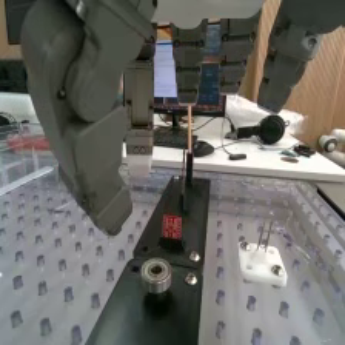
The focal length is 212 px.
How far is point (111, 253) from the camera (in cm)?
21.1
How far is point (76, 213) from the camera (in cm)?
27.4
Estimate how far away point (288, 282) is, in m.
0.183
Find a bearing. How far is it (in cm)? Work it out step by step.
Location: (156, 276)
Edge pixels: (142, 275), (170, 275)
Apparent size = 170 - 142 = 28 px
Actual size ≈ 2.0 cm
Distance = focal length * actual size / apparent size = 212 * 2.0 / 28 = 15.1 cm
